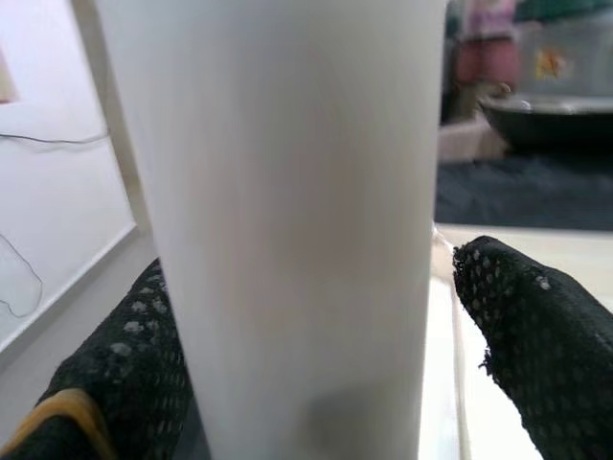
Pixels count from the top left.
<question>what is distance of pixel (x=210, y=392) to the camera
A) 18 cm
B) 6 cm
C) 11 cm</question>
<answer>B) 6 cm</answer>
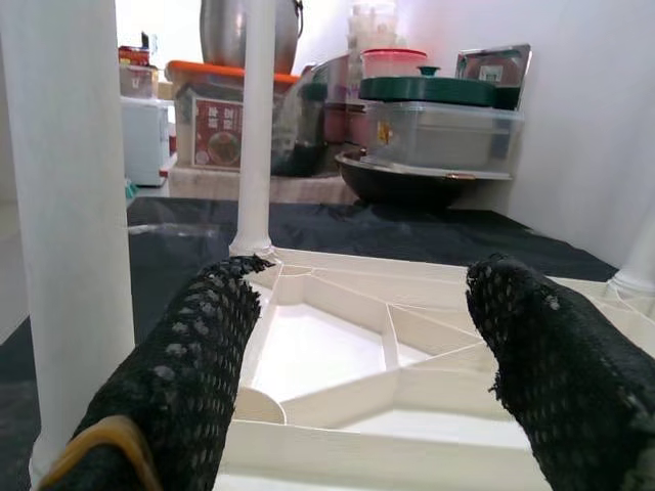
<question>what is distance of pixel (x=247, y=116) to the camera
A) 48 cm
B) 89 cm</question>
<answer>A) 48 cm</answer>
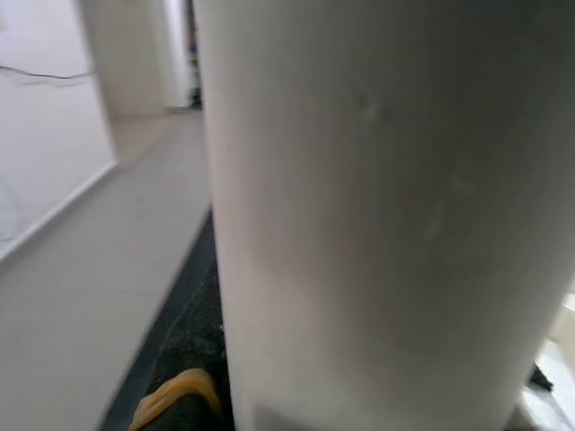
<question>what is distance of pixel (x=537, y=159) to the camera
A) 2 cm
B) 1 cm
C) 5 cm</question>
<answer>C) 5 cm</answer>
